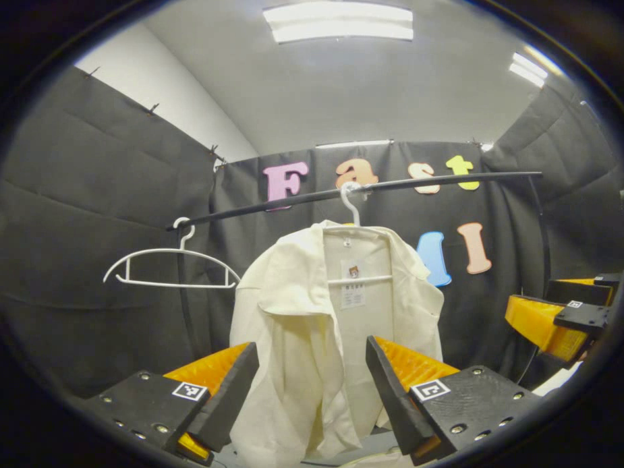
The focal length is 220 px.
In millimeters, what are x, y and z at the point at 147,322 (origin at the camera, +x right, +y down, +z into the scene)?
(-686, 417, 633)

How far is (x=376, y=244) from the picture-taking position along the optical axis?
16.33 inches

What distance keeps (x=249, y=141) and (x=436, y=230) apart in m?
2.361

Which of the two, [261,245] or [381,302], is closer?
[381,302]

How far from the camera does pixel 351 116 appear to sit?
2.049 metres

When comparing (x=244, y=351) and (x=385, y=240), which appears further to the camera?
(x=385, y=240)

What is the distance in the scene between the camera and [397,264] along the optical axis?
1.289ft

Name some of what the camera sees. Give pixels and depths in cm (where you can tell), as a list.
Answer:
- empty white hanger (169, 266)
- vertical rail post (544, 245)
- cream shirt (311, 313): 24.3 cm
- black rail (432, 181): 37.9 cm

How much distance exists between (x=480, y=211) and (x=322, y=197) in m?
1.008

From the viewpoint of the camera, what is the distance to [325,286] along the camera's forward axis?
0.274 metres

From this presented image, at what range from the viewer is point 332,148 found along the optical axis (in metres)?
1.294

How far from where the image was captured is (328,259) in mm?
359

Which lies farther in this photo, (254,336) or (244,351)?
(254,336)

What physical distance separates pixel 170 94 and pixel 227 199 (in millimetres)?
1093

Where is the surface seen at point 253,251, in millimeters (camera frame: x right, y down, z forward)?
(-316, 110, 1130)

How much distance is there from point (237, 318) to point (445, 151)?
1.399 m

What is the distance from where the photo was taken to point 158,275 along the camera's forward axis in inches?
30.47

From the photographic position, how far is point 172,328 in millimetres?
744
